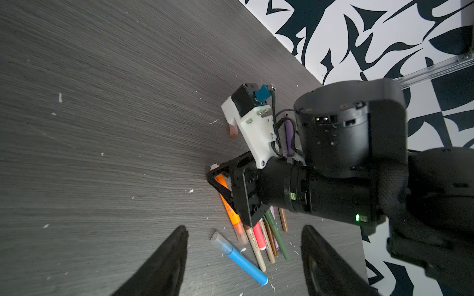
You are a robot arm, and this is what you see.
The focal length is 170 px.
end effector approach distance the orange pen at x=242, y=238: 0.124 meters.
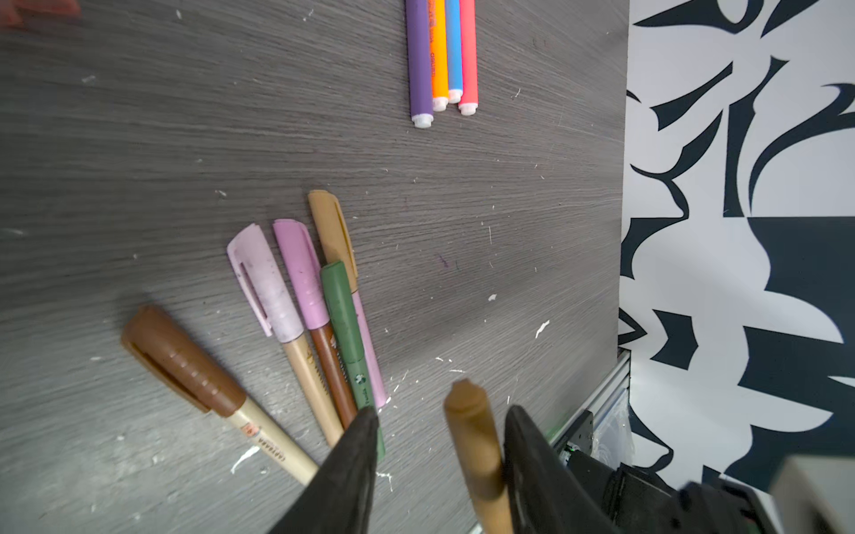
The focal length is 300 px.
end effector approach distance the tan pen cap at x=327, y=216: 0.096 meters.
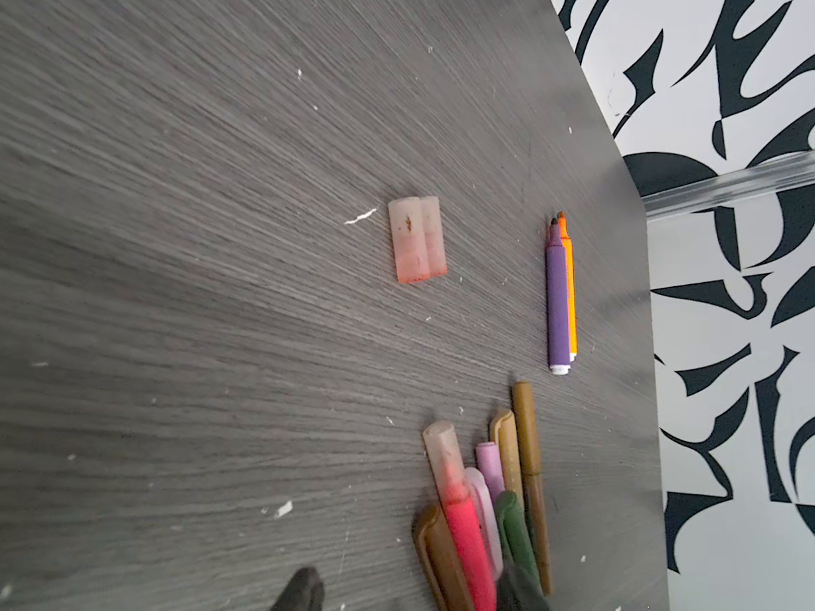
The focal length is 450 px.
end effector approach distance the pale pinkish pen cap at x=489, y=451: 0.136 meters.
